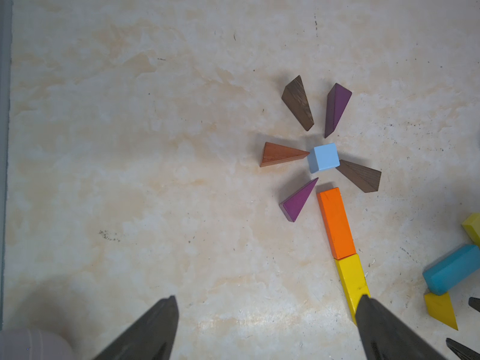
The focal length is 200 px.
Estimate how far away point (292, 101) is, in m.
0.270
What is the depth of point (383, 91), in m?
0.307
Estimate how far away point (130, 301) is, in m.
0.250
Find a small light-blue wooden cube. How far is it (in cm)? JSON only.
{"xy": [323, 156], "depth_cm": 26.0}
